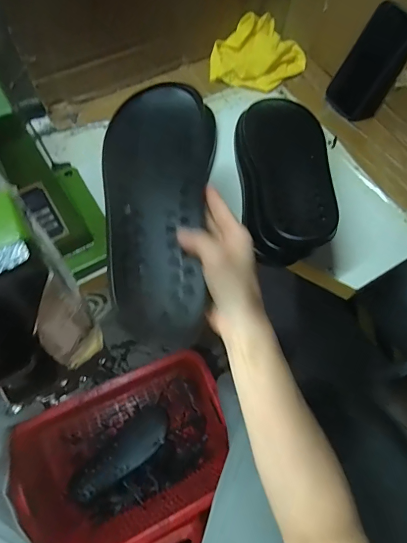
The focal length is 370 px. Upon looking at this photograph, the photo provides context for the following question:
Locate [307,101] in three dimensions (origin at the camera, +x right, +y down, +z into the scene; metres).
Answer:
(0.191, -0.312, 0.684)

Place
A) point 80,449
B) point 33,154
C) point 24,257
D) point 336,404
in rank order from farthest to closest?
1. point 336,404
2. point 80,449
3. point 33,154
4. point 24,257

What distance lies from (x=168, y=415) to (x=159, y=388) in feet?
0.25

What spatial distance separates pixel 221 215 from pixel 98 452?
0.87 metres

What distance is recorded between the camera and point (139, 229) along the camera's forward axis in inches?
14.58

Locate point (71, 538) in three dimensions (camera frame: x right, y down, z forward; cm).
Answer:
(-31.7, 63.9, 89.1)

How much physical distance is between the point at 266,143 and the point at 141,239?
31.2 centimetres

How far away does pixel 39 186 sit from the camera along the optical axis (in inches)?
17.51

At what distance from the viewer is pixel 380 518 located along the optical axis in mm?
1009

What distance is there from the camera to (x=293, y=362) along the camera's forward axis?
51.50 inches

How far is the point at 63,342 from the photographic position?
0.18m

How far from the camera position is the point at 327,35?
26.87 inches

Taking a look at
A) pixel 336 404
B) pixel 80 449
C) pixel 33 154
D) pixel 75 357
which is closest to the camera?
pixel 75 357

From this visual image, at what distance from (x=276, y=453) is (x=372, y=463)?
921 mm

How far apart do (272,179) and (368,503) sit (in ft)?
3.29

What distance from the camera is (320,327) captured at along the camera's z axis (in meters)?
1.27

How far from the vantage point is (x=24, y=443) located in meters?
0.95

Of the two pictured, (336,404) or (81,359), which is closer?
(81,359)

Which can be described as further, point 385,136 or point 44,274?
point 385,136

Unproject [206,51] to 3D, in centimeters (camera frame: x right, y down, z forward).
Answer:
(0.6, -41.8, 70.6)

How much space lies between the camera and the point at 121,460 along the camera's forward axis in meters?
0.99

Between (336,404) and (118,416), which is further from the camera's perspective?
(336,404)

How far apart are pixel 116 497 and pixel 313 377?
2.318 ft
